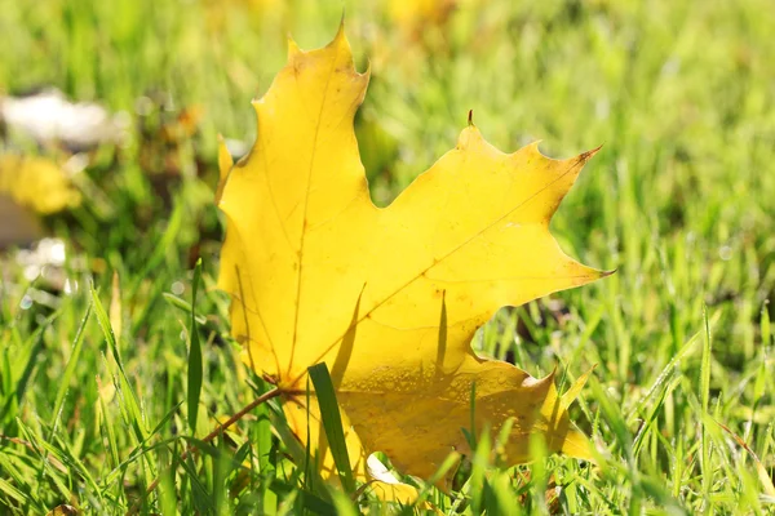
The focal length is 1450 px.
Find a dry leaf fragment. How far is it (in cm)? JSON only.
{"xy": [390, 272], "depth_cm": 40.2}
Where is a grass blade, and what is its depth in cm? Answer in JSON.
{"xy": [194, 355], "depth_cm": 41.7}
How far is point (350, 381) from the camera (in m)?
0.41
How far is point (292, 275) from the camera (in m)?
0.41
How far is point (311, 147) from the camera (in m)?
0.40
